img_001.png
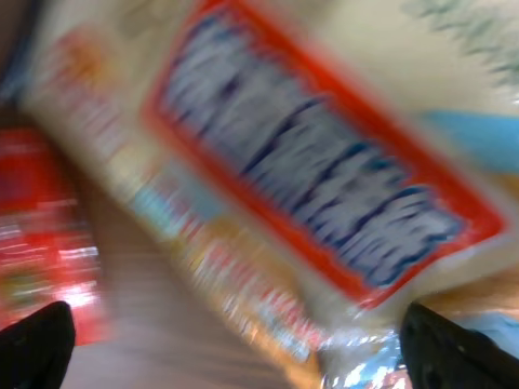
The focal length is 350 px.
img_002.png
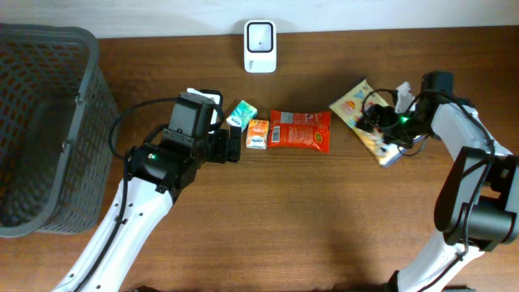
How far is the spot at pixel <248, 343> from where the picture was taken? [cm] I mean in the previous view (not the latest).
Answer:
Its depth is about 15.1 cm.
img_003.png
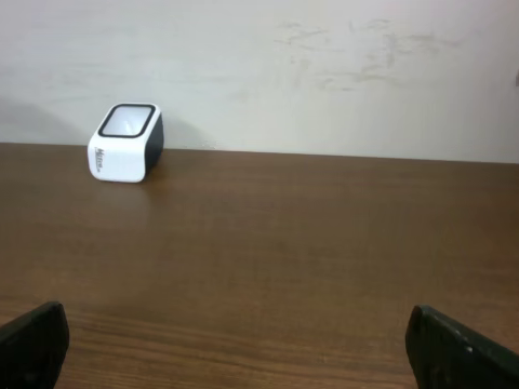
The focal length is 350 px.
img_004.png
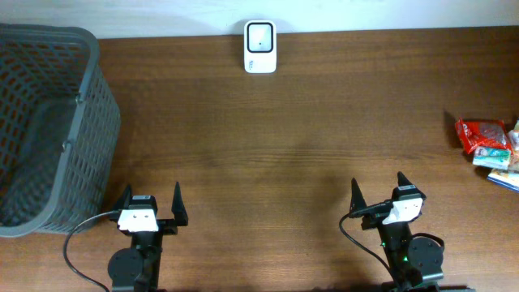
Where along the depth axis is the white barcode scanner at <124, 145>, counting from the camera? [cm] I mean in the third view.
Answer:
Close to 50.0 cm.
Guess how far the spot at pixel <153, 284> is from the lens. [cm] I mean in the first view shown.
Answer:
Maybe 17.0 cm.
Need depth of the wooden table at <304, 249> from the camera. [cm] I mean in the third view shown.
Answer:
About 39.7 cm from the camera.
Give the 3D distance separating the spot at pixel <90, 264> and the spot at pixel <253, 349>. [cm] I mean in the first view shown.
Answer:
Looks like 9.5 cm.
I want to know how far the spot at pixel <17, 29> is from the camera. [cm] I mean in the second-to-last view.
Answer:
Its depth is about 56.1 cm.
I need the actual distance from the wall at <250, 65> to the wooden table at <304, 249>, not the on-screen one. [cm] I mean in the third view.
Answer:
Estimated: 32.3 cm.
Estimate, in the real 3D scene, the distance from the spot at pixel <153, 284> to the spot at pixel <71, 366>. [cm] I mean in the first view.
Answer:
11.1 cm or so.
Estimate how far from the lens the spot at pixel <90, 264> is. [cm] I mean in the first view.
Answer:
Looks like 17.8 cm.
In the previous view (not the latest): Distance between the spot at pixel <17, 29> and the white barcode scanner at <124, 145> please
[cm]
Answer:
They're about 30.4 cm apart.
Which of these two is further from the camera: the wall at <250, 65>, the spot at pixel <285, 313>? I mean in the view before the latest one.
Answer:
The wall at <250, 65> is further away.
